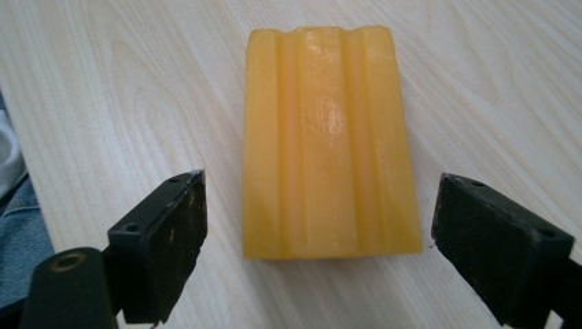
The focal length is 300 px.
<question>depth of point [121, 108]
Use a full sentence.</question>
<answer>Point [121, 108] lies at roughly 171mm from the camera.</answer>
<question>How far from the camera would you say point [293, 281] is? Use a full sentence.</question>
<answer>Along the camera's viewing axis, point [293, 281] is 143mm out.</answer>
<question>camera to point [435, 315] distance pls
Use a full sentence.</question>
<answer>The camera sees point [435, 315] at a depth of 136mm.</answer>
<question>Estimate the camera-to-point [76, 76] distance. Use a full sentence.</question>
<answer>Looking through the camera, point [76, 76] is about 178mm away.</answer>
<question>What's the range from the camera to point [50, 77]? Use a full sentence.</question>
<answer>In this image, the depth of point [50, 77] is roughly 178mm.</answer>
